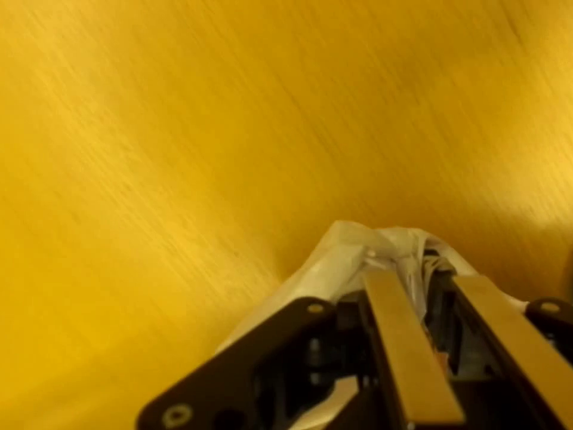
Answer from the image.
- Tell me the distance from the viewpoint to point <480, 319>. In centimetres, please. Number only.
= 10.0
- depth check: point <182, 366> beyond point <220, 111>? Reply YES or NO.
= YES
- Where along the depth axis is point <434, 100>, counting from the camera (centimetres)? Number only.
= 23.7
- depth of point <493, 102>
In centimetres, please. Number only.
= 23.1
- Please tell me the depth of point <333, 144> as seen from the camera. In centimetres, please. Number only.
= 25.9
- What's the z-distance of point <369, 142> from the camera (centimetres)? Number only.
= 25.4
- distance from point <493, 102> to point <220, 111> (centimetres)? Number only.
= 15.7
